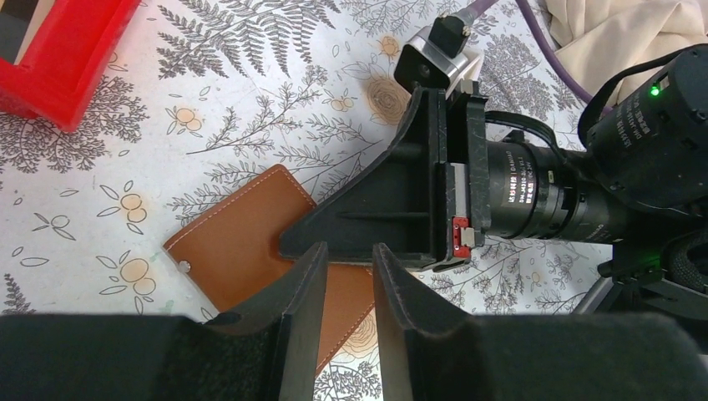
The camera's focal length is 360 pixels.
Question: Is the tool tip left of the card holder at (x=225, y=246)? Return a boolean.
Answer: false

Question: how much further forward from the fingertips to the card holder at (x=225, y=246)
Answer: I'd say 0.023 m.

